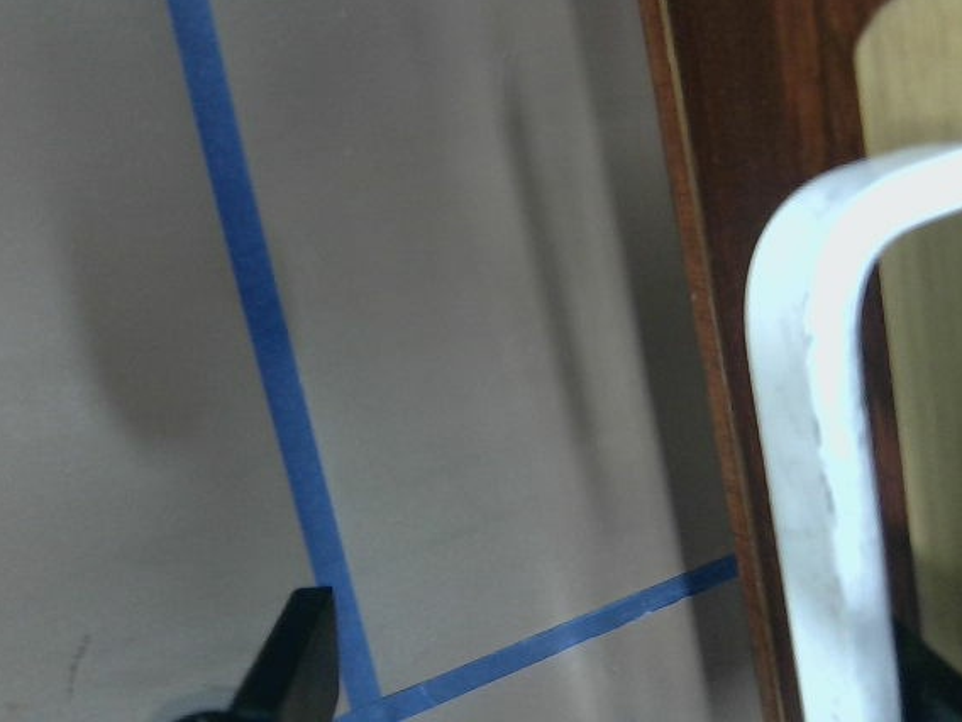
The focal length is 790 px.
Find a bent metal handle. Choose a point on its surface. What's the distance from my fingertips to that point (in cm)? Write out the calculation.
Where the fingertips would meet: at (570, 600), depth ~ 16.0 cm
Bent metal handle: at (818, 248), depth ~ 12.0 cm
Ahead = object depth - fingertip depth = 12.0 - 16.0 = -4.0 cm
Right of the fingertips ~ 3.5 cm
Down from the fingertips ~ -6.8 cm
Total distance = sqrt(ahead**2 + right**2 + down**2) = sqrt((-4.0)**2 + 3.5**2 + (-6.8)**2) = 8.6 cm
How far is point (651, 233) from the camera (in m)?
0.26
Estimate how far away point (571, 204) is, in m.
0.25
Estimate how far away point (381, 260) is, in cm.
22.9
